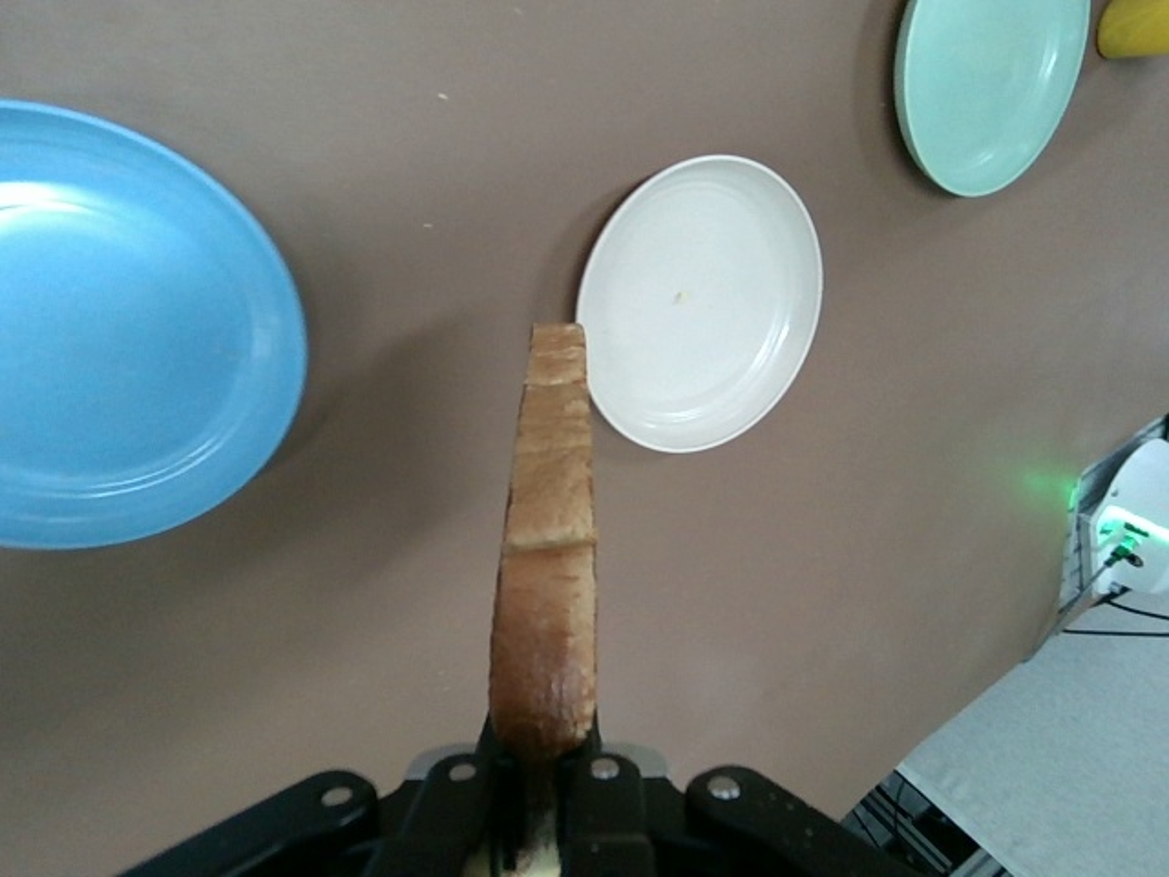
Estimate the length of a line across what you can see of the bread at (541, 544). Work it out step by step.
True size ≈ 1.7 cm
Opposite edges: (502, 544), (594, 544)
Size in pixels = 594 - 502 = 92 px
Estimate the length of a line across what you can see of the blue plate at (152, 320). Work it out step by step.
True size ≈ 18.8 cm
Opposite edges: (153, 141), (153, 532)
Size in pixels = 532 - 141 = 391 px
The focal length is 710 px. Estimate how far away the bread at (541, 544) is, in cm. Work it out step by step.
Distance from the camera = focal length * true size / size in pixels = 710 * 1.7 / 92 = 13.1 cm
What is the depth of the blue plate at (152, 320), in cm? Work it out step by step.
Distance from the camera = focal length * true size / size in pixels = 710 * 18.8 / 391 = 34.1 cm
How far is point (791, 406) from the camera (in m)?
0.57
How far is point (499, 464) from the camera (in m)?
0.46
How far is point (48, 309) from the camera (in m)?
0.32
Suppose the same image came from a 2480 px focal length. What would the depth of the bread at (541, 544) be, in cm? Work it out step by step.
Distance from the camera = focal length * true size / size in pixels = 2480 * 1.7 / 92 = 45.8 cm
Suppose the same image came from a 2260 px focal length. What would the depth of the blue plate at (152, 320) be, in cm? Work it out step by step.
Distance from the camera = focal length * true size / size in pixels = 2260 * 18.8 / 391 = 108.7 cm
